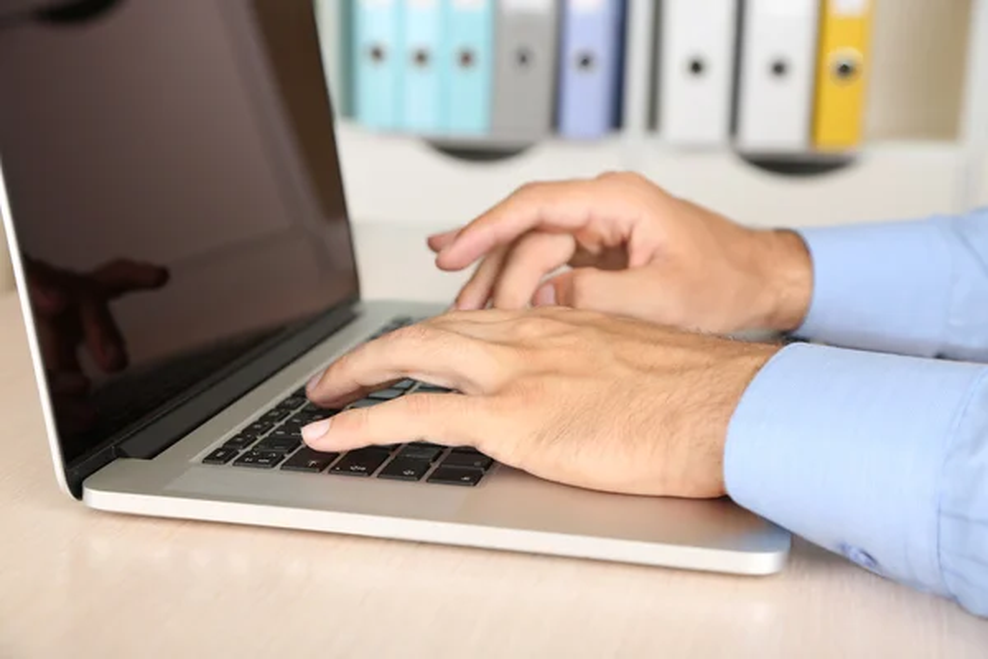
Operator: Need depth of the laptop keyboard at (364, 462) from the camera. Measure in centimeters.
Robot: 60.6
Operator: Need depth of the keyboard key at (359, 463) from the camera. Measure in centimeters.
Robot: 60.4
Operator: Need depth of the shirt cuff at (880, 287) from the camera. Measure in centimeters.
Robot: 79.8
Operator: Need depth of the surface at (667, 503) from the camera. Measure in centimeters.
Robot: 58.2
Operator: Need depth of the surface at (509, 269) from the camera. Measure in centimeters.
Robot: 74.8
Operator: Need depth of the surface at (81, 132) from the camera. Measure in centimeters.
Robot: 62.6
